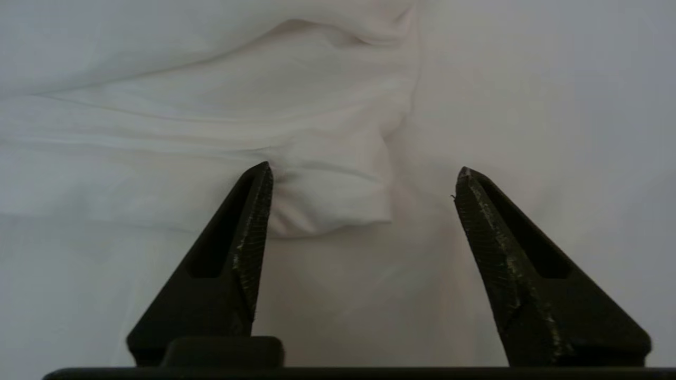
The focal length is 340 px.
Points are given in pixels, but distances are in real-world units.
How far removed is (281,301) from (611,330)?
0.100m

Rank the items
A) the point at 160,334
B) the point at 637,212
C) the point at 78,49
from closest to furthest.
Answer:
the point at 160,334
the point at 78,49
the point at 637,212

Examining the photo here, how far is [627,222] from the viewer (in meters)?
0.142

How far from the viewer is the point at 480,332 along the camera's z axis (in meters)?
0.127

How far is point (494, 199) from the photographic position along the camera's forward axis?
105 mm

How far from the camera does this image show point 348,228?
0.132 m

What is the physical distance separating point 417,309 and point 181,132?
0.360 feet

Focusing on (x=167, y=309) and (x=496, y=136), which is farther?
(x=496, y=136)

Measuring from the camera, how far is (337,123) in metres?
0.127

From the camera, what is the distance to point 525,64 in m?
0.161

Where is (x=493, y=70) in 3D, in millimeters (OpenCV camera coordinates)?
(72, -57, 159)

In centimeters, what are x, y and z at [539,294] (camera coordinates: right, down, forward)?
(4.3, 2.2, 7.3)

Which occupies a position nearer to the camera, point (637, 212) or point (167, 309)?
point (167, 309)

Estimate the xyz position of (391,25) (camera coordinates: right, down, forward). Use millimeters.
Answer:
(20, -63, 129)

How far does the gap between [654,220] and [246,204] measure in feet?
0.542

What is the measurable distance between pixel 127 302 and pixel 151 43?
0.297 feet

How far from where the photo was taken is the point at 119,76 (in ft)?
0.402

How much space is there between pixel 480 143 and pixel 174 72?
12.6 cm

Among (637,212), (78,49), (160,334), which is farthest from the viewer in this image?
(637,212)

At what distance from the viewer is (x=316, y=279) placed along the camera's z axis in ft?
0.430

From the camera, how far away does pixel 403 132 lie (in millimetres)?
145

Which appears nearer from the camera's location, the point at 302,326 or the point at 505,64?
the point at 302,326
